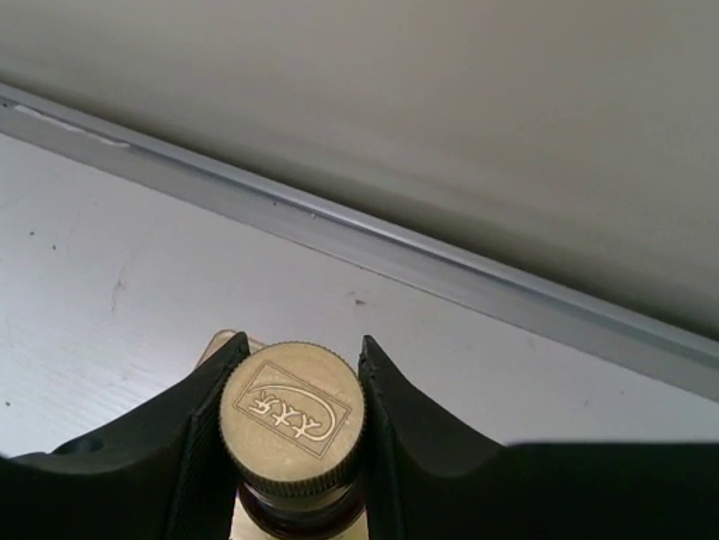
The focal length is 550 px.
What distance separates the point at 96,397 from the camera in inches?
10.35

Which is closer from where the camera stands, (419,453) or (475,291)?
(419,453)

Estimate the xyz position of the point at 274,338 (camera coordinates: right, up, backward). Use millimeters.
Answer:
(-46, -37, -290)

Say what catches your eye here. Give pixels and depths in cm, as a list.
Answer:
- small yellow-amber bottle [293, 420]: 10.0 cm
- metal rail [439, 258]: 34.9 cm

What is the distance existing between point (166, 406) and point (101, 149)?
0.323 m

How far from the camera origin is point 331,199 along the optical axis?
381mm

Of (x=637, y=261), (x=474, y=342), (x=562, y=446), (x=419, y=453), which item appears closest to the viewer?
(x=562, y=446)

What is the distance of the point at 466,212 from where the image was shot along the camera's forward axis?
0.349 m

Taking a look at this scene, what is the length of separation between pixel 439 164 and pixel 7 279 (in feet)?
0.830

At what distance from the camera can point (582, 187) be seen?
0.304 m

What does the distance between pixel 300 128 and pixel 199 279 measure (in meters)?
0.113

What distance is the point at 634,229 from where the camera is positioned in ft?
1.029

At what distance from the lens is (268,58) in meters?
0.308

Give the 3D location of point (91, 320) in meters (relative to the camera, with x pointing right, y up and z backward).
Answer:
(-0.143, -0.027, -0.284)

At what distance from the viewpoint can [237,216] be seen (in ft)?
1.096

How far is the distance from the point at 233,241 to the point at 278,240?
0.026 metres

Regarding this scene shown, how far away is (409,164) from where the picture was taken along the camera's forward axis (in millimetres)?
334

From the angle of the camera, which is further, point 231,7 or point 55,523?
point 231,7
